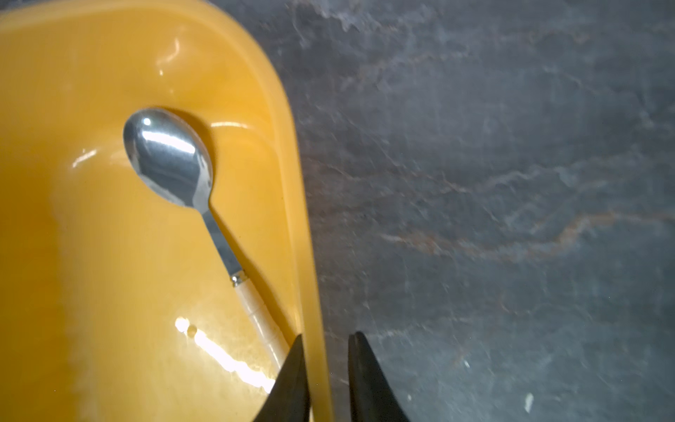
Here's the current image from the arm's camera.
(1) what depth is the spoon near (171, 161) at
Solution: ~12.3 centimetres
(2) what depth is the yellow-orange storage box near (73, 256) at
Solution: ~13.2 centimetres
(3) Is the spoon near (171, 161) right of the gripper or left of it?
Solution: Left
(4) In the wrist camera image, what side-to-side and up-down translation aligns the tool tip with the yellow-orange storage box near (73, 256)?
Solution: Left: 14.5 centimetres, then up: 0.7 centimetres
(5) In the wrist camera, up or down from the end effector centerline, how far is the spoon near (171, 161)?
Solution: Up: 5.4 centimetres
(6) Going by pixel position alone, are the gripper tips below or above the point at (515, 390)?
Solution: Above
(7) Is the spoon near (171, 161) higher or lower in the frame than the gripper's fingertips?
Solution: Higher
